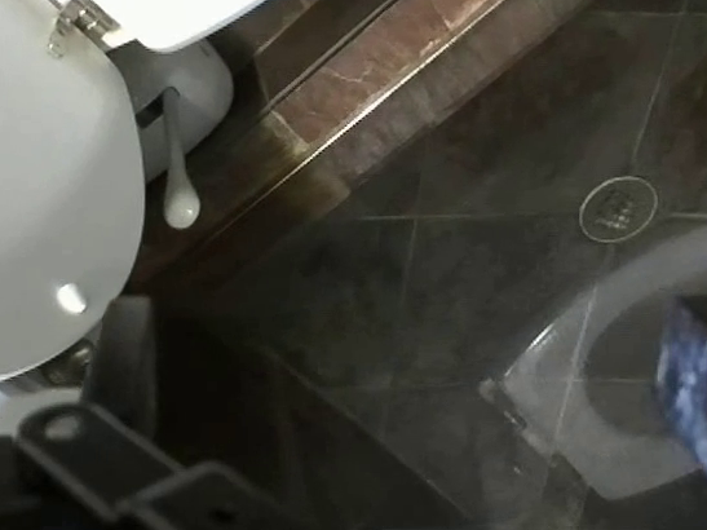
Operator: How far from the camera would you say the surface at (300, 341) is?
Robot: About 121.8 cm from the camera.
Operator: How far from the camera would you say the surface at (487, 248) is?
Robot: About 114.0 cm from the camera.
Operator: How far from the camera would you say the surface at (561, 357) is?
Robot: About 108.0 cm from the camera.
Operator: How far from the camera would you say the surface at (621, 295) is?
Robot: About 105.9 cm from the camera.
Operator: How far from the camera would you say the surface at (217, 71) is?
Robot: About 111.6 cm from the camera.
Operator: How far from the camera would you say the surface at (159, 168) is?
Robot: About 104.2 cm from the camera.
